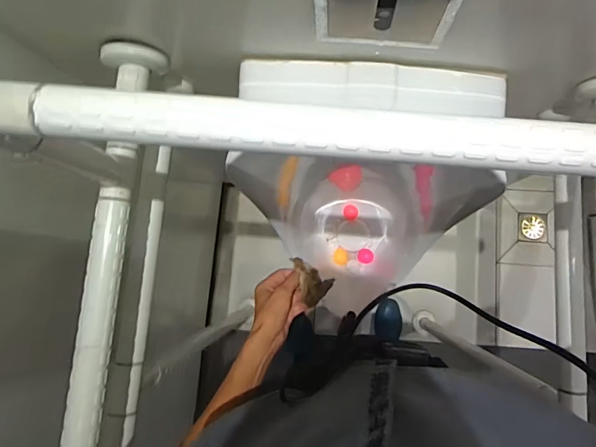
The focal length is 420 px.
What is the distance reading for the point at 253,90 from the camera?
1.590 feet

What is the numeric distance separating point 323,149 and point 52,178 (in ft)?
1.356

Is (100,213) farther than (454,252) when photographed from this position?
No

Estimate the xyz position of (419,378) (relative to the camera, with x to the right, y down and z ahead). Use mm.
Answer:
(106, 133, 365)

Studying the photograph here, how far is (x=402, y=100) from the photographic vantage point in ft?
1.525

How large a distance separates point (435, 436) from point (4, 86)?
1.153 feet

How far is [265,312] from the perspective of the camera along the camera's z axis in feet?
1.867

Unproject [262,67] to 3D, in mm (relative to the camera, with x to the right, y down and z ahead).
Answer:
(-40, -181, 479)

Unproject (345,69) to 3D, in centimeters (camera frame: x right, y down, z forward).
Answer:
(5.6, -18.0, 47.5)

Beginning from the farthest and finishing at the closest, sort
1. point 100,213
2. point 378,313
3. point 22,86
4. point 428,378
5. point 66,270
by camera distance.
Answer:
point 378,313, point 66,270, point 100,213, point 428,378, point 22,86

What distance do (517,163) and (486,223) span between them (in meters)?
1.285

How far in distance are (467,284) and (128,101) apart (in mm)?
1360

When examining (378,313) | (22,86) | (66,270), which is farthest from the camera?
(378,313)

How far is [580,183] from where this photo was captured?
53.6 cm

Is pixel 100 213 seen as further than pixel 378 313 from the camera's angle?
No

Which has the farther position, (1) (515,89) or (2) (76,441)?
(1) (515,89)

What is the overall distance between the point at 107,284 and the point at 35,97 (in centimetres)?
27.5

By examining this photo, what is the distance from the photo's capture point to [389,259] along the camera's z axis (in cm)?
98.9

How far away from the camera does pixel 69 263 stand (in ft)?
1.917

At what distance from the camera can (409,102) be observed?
0.464 meters

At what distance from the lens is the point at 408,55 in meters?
0.457

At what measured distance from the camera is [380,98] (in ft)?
1.531

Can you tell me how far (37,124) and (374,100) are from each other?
0.324 m
